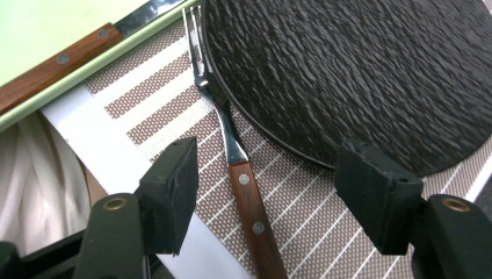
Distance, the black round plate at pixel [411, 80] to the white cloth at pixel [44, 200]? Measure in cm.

approx. 29.4 centimetres

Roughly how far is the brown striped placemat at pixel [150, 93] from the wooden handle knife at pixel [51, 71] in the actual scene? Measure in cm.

approx. 5.4 centimetres

